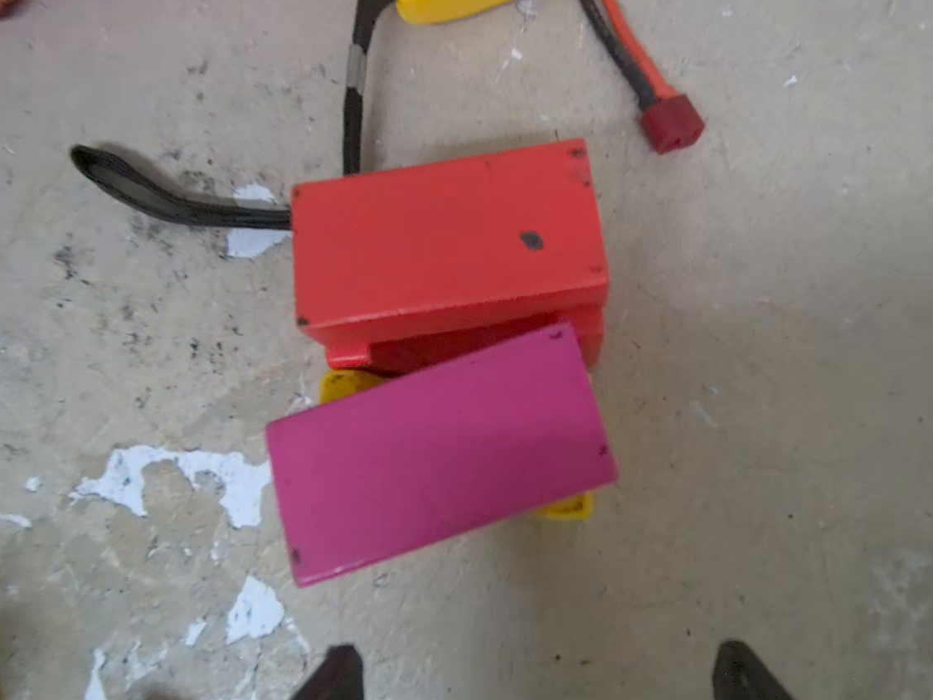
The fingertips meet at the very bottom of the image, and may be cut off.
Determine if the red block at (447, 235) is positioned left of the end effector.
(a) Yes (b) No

(a) Yes

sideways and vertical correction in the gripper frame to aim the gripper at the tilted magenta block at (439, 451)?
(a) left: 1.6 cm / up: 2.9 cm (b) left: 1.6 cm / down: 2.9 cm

(a) left: 1.6 cm / up: 2.9 cm

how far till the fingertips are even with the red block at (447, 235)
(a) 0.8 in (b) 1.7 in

(b) 1.7 in

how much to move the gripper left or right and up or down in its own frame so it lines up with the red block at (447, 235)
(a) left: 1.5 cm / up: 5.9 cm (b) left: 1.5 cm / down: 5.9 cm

(a) left: 1.5 cm / up: 5.9 cm

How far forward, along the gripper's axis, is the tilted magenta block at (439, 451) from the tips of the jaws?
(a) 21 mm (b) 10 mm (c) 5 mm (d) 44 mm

(a) 21 mm

